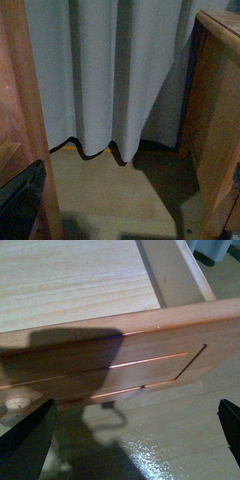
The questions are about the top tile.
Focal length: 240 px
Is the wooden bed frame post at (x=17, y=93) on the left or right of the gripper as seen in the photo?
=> left
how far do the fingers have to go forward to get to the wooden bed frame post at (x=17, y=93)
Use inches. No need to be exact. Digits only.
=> 8
